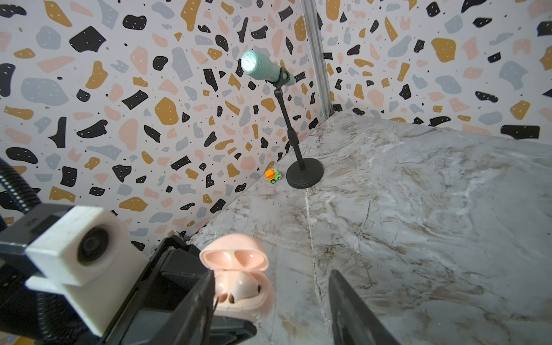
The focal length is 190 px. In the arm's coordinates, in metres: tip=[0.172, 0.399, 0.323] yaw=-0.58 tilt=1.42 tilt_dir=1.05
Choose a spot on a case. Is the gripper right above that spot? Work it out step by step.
Case: at (236, 310)
Where the gripper would land: below the picture
Offset right in the picture ≈ -0.029 m
Offset up in the picture ≈ -0.002 m
Picture right, in the arm's axes = (cos(yaw), sin(yaw)) = (cos(-0.58), sin(-0.58)) = (0.836, -0.548)
Picture up, in the arm's axes = (-sin(yaw), cos(yaw)) = (0.548, 0.836)
Move = offset right × picture right + offset up × picture up = -0.029 × (0.836, -0.548) + (-0.002) × (0.548, 0.836) = (-0.025, 0.014) m
Target = tip + move = (0.172, 0.399) + (-0.025, 0.014) = (0.147, 0.413) m
Length of the move = √((-0.025)² + 0.014²) = 0.029 m
Lined up (within 0.02 m)? 0.029 ≥ 0.02, so no
